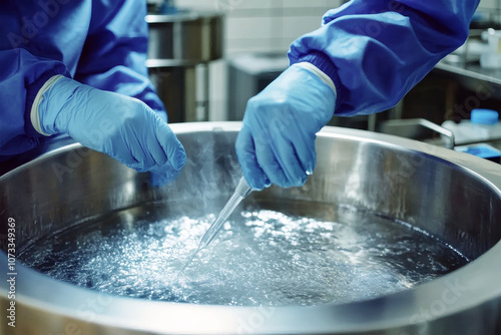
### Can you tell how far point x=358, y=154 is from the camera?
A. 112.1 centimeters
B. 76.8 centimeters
A. 112.1 centimeters

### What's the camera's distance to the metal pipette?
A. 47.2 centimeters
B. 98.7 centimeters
B. 98.7 centimeters

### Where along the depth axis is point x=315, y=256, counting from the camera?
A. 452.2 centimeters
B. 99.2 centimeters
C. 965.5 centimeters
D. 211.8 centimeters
B. 99.2 centimeters

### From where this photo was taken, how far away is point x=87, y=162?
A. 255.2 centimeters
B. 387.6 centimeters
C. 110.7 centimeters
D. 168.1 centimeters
C. 110.7 centimeters

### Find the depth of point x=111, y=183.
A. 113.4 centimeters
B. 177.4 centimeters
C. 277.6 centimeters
A. 113.4 centimeters

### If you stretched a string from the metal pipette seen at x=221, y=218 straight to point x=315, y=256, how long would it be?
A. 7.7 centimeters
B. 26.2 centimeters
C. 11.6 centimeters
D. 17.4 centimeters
C. 11.6 centimeters

